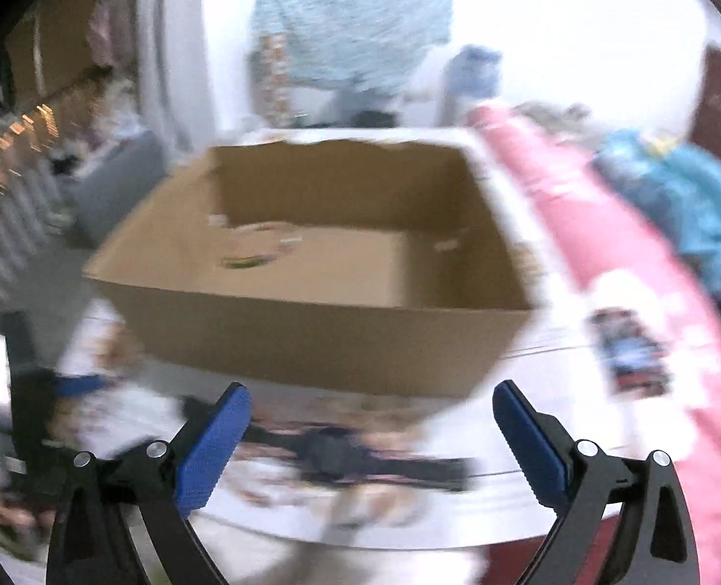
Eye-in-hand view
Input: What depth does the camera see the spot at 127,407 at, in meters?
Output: 0.194 m
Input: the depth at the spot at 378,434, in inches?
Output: 7.6 in
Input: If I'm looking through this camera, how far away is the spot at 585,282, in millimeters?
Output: 267 mm
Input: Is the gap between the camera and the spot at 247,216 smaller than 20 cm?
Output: nope
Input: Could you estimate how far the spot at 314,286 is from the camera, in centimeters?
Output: 28.5 cm
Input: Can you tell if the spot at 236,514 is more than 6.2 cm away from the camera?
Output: yep
